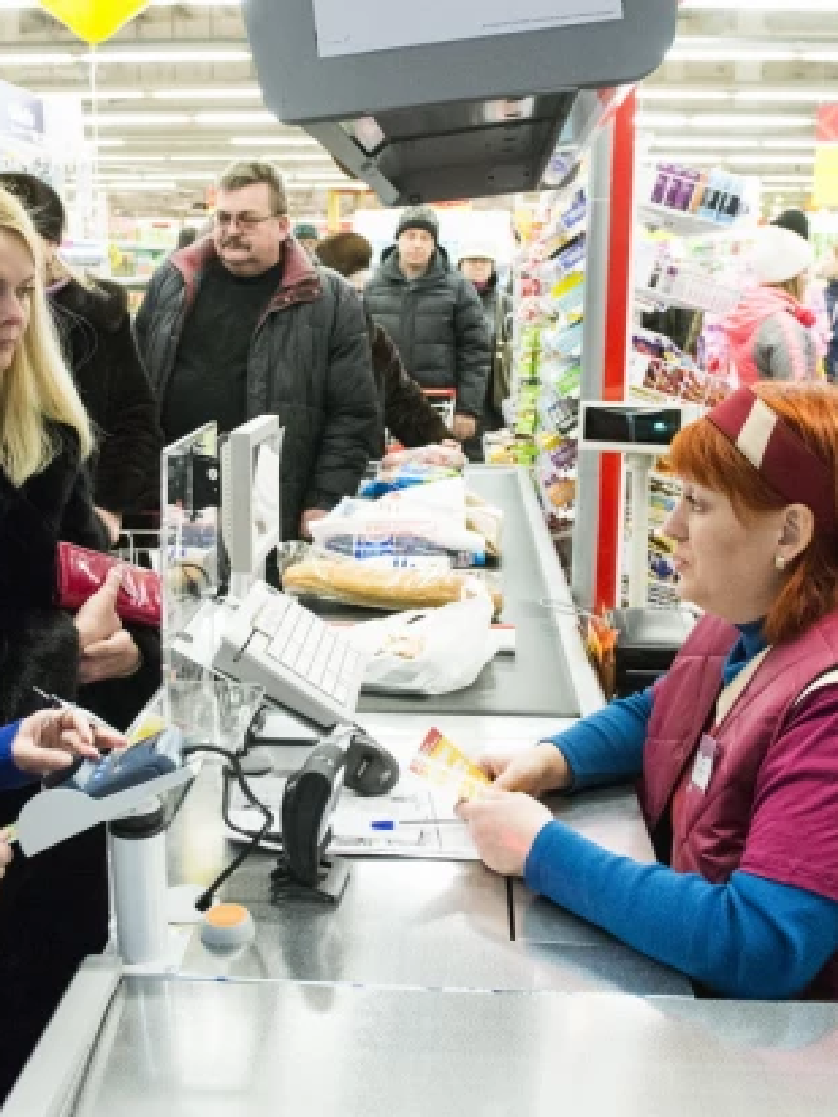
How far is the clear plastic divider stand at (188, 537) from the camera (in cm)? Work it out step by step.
Endpoints: (174, 440), (170, 650)
Actual size ≈ 31.0 cm
Size in the image = sqrt((174 - 170)^2 + (650 - 440)^2) = 210 px
Focal length ≈ 1320 px
Depth = focal length * actual size / size in the image = 1320 * 31.0 / 210 = 194.9 cm
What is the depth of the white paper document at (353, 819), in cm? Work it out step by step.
Endpoints: (229, 813), (462, 824)
Actual size ≈ 32.2 cm
Size in the image = sqrt((462 - 229)^2 + (824 - 813)^2) = 233 px
Depth = focal length * actual size / size in the image = 1320 * 32.2 / 233 = 182.4 cm
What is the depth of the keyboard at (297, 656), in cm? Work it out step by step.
Endpoints: (221, 621), (358, 699)
Actual size ≈ 22.8 cm
Size in the image = sqrt((358 - 221)^2 + (699 - 621)^2) = 158 px
Depth = focal length * actual size / size in the image = 1320 * 22.8 / 158 = 190.5 cm
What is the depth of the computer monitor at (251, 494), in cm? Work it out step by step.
Endpoints: (250, 419), (246, 589)
Actual size ≈ 27.2 cm
Size in the image = sqrt((250 - 246)^2 + (589 - 419)^2) = 170 px
Depth = focal length * actual size / size in the image = 1320 * 27.2 / 170 = 211.2 cm
